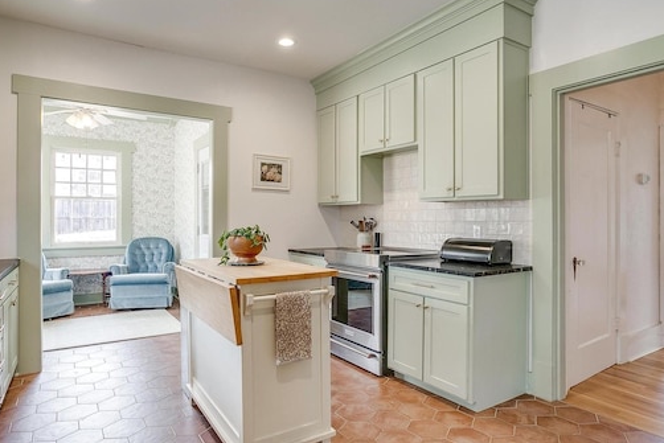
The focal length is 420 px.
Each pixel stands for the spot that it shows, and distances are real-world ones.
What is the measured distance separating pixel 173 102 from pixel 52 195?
11.4 ft

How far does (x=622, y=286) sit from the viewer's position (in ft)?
12.1

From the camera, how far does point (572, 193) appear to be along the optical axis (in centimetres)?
312

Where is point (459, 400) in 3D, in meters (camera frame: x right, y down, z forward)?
(0.87, 1.21, 2.90)

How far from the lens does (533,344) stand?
306 cm

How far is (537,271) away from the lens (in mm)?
3031

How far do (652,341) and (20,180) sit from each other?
226 inches

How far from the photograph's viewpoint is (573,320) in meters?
3.17

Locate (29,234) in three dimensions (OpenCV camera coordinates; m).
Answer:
(-2.45, 0.11, 3.40)

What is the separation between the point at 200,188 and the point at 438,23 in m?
3.79

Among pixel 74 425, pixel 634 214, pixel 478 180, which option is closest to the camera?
pixel 74 425

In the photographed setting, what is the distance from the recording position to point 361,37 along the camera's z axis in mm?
3771

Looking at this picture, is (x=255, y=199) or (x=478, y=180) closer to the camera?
(x=478, y=180)

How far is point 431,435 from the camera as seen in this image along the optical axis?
2510mm

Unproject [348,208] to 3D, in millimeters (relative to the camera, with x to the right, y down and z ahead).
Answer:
(195, -158, 5019)

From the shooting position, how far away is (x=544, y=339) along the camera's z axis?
301 centimetres

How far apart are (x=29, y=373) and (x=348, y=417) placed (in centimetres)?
264

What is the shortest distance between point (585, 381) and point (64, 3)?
16.0 ft

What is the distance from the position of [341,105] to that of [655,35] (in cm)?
272

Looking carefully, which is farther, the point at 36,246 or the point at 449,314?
the point at 36,246

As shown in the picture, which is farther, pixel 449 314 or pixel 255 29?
pixel 255 29

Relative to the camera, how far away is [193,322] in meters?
2.87

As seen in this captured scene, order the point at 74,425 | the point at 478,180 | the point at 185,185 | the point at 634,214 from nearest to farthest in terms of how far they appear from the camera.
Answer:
the point at 74,425 < the point at 478,180 < the point at 634,214 < the point at 185,185
